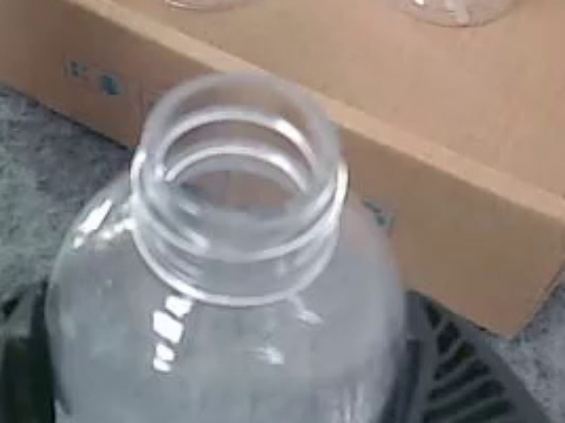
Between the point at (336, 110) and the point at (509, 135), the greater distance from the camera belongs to the point at (509, 135).
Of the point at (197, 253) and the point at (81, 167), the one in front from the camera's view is the point at (197, 253).
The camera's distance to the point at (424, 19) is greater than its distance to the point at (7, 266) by 5.1 cm.
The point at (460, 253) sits 21.1 cm from the camera.
